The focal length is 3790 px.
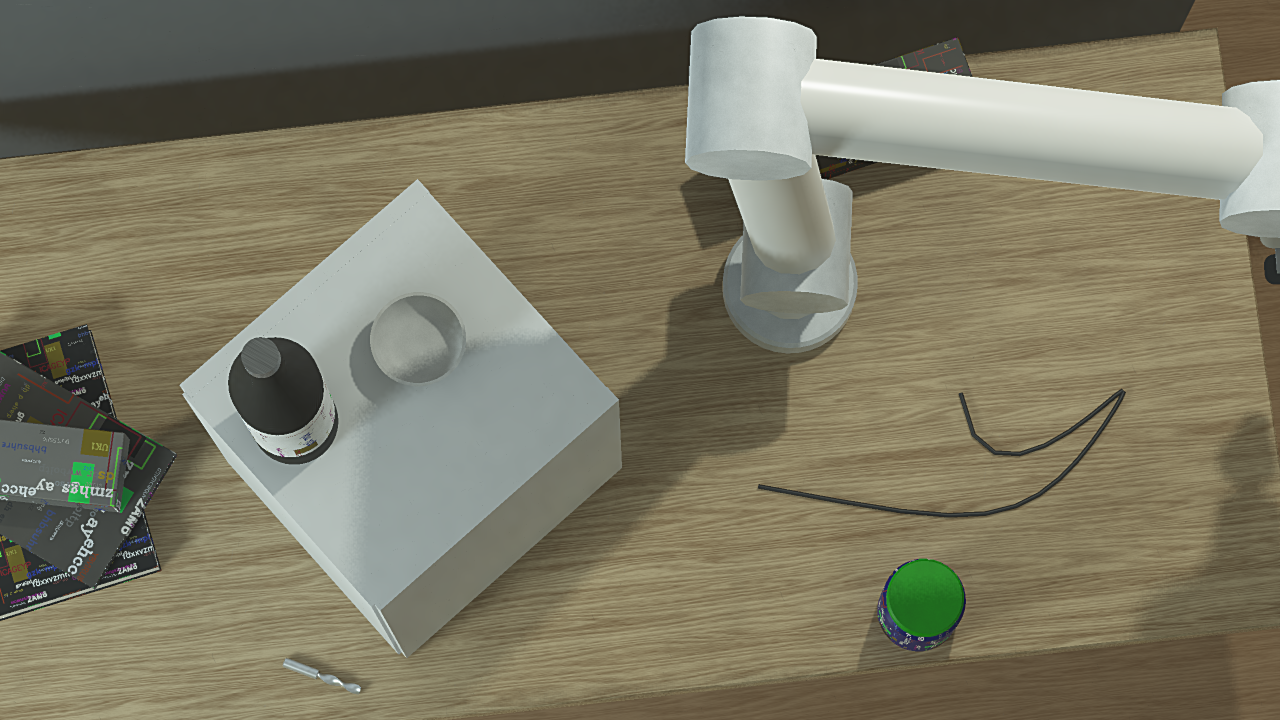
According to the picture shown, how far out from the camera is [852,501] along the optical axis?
3654mm

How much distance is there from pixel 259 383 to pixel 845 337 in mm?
817

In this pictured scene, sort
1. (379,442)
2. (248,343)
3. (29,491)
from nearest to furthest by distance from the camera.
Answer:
(248,343) → (379,442) → (29,491)

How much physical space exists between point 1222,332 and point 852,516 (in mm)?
405

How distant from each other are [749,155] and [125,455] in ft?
2.96

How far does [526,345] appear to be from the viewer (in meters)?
3.32

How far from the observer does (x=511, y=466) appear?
3296 millimetres

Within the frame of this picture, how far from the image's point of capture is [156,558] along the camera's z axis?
11.969ft

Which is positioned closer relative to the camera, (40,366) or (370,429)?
(370,429)

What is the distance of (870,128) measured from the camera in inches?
117.72

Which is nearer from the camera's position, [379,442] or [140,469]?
[379,442]

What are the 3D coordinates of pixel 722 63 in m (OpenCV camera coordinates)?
(0.065, -0.232, 2.968)

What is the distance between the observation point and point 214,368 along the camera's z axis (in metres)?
3.31

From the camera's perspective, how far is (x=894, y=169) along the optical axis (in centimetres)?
372.1

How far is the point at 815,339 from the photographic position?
3.65 metres

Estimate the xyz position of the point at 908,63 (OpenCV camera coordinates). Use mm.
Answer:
(254, -281, 3589)

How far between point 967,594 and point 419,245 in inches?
26.68
